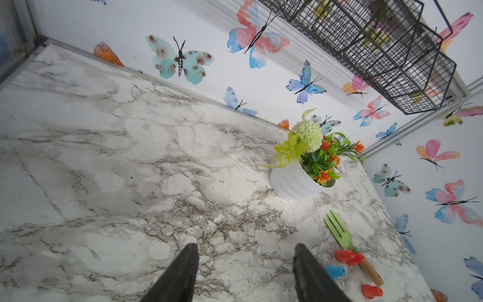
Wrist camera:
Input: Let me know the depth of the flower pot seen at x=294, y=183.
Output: Around 366 millimetres.
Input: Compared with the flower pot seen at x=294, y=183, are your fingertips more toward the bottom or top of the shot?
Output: Bottom.
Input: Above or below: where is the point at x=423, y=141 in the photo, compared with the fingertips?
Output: Above.
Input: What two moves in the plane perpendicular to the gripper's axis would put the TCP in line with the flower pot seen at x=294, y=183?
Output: Right by 111 millimetres, down by 130 millimetres.
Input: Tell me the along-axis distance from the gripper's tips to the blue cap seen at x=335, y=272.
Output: Around 156 millimetres.
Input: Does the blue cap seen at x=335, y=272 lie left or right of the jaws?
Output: Right.
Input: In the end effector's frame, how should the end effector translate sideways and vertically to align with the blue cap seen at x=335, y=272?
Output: Right by 197 millimetres, down by 290 millimetres.
